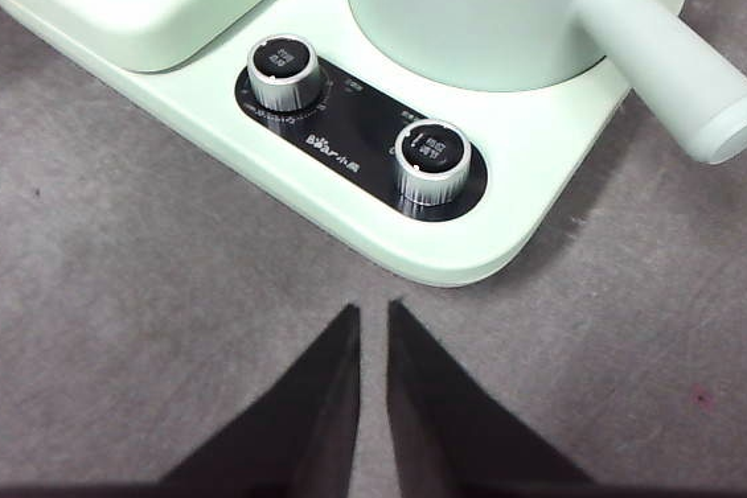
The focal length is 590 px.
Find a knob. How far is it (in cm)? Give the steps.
Position in the image: (283, 66)
Opposite edges: (275, 36), (293, 109)
Size in pixels = sqrt((293 - 275)^2 + (109 - 36)^2) = 75 px
True size ≈ 3.6 cm
Depth = focal length * true size / size in pixels = 590 * 3.6 / 75 = 28.3 cm
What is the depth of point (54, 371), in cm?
27.6
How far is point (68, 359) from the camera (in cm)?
27.9
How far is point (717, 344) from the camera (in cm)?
28.2
